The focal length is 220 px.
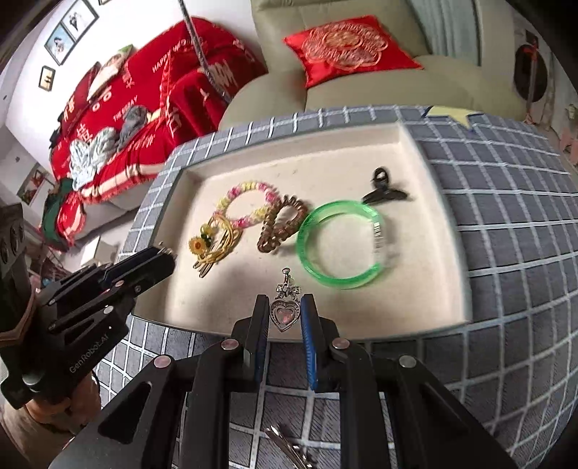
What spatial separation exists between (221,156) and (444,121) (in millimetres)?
313

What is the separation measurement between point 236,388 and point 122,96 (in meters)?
1.827

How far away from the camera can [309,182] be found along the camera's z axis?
22.5 cm

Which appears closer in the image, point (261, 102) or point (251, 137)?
point (251, 137)

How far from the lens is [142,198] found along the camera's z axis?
111.1cm

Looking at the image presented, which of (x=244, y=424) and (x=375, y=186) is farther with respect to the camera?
(x=375, y=186)

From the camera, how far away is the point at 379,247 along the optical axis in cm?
16.8

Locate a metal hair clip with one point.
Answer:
(289, 449)

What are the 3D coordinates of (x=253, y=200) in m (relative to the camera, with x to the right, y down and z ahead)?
(-0.032, -0.051, 0.239)

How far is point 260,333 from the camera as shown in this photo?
0.267 ft

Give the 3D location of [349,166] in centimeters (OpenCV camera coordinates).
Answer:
(7.0, -8.5, 21.9)

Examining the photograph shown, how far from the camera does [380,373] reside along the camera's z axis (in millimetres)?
60

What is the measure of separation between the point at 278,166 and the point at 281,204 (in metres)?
0.075

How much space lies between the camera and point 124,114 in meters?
1.080

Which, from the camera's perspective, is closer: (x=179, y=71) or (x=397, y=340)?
(x=397, y=340)

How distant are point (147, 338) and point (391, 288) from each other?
0.256 meters

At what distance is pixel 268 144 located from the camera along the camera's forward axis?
24.2 cm

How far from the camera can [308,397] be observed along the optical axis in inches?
5.31
